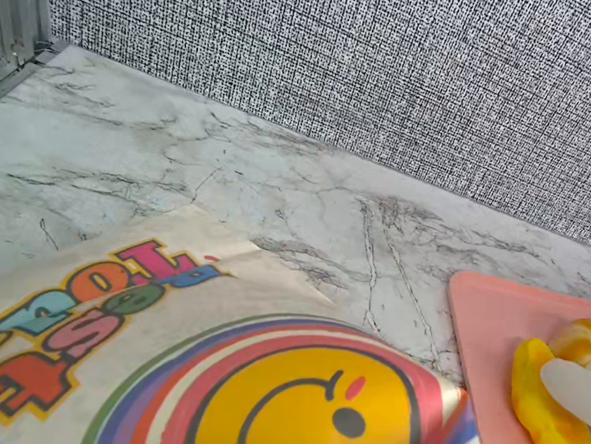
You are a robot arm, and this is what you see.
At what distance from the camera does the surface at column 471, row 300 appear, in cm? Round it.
46 cm, roughly.
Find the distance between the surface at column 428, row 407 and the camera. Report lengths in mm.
The surface at column 428, row 407 sits about 116 mm away.
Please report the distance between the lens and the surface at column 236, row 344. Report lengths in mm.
151 mm or so.
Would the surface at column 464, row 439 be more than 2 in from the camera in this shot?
Yes
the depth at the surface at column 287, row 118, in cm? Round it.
Maybe 63 cm.
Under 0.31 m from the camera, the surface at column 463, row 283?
No
